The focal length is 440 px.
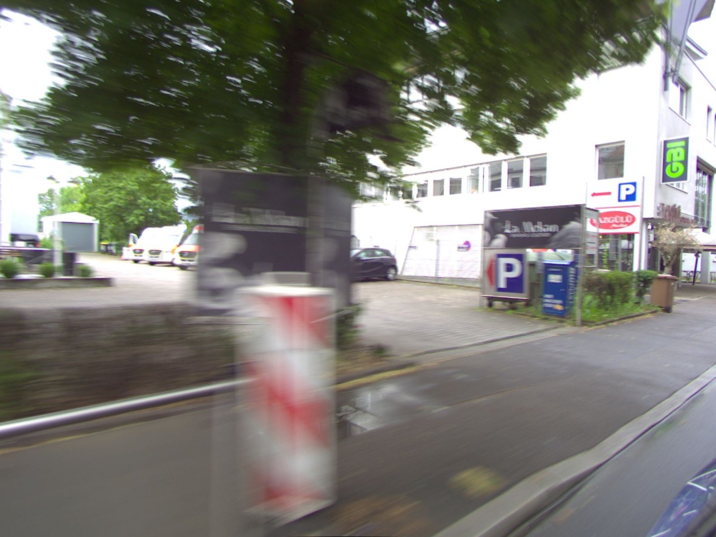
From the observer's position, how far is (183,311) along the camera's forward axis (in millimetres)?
3992

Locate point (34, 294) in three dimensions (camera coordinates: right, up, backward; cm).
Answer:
(-826, -64, -1110)

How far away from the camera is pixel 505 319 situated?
32.6 feet

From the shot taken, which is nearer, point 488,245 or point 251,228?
point 251,228

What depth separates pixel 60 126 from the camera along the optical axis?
3814 millimetres

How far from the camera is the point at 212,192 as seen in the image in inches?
177

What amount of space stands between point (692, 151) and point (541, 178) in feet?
25.0

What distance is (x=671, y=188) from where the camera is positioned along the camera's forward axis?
1980 centimetres

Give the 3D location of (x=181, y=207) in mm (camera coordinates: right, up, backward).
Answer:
(-1774, 588, -4387)

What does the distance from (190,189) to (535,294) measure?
8.81 meters

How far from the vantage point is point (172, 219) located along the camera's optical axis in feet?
14.5

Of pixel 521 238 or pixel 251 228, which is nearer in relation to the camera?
pixel 251 228

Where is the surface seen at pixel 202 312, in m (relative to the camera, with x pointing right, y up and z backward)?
(-1.61, -0.44, -4.53)

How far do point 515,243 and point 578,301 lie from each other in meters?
1.89

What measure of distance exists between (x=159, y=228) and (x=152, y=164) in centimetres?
177

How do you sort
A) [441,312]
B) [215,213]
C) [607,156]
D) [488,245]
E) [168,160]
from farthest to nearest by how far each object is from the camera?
[607,156] > [488,245] > [441,312] > [168,160] > [215,213]

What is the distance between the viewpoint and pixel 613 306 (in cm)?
1059

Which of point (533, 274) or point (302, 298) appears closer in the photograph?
point (302, 298)

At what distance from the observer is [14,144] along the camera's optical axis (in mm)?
4602

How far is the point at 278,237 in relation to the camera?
15.2 feet

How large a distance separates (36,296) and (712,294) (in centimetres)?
2390

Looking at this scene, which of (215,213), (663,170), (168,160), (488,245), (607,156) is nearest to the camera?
(215,213)

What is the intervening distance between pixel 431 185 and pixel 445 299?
69.8ft
